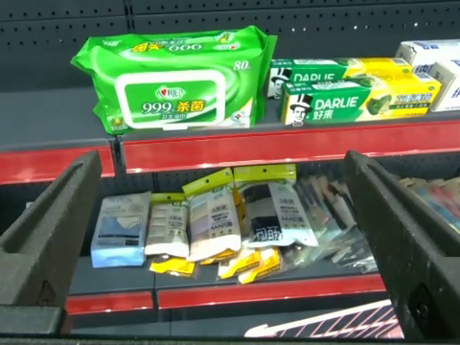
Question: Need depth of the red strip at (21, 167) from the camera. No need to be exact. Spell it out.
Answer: Thirty-eight centimetres

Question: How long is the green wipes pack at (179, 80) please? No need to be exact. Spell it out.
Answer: Eighteen centimetres

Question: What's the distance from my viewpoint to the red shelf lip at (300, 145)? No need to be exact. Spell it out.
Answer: Forty centimetres

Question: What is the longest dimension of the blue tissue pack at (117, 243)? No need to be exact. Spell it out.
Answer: Seventeen centimetres

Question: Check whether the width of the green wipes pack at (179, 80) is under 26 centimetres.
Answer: Yes

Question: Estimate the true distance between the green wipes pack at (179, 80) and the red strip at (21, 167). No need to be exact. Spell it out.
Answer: Twenty-two centimetres

